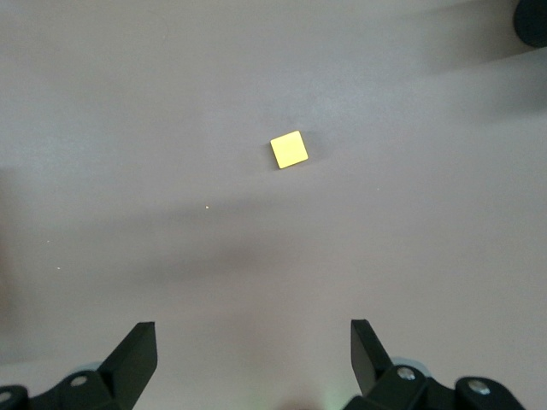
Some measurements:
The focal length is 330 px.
(1) How far are the tips of the gripper jaws from the block? Answer in mm. Roughly is fine. Spell it out.
Solution: four hundred millimetres
